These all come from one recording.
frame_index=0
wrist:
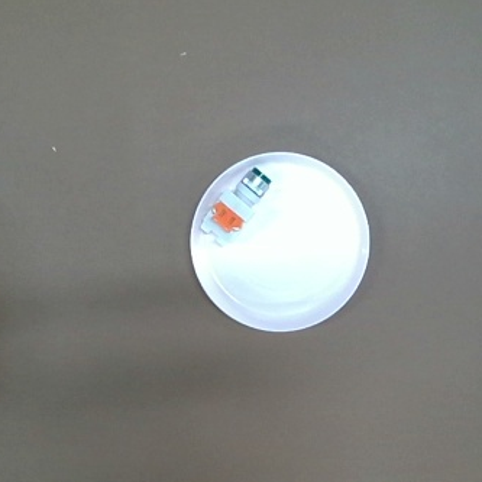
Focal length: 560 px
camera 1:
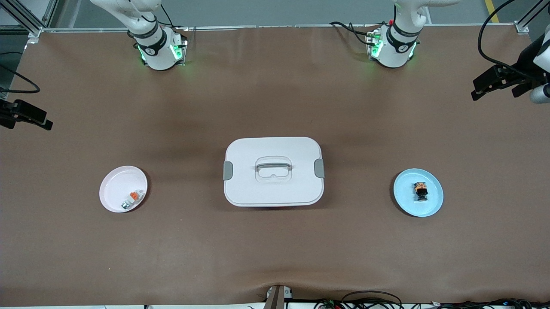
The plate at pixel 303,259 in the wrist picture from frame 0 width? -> 7.3in.
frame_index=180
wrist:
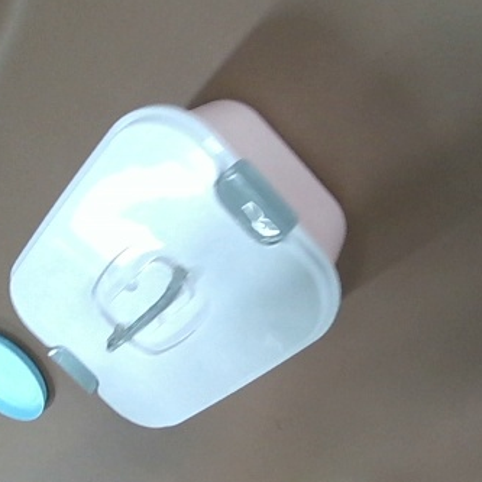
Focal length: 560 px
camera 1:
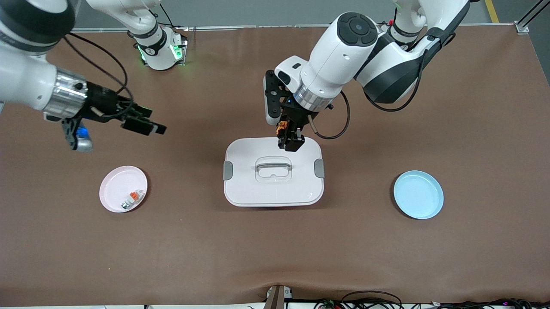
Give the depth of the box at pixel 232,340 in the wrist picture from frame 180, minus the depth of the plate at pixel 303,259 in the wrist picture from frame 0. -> -3.4in.
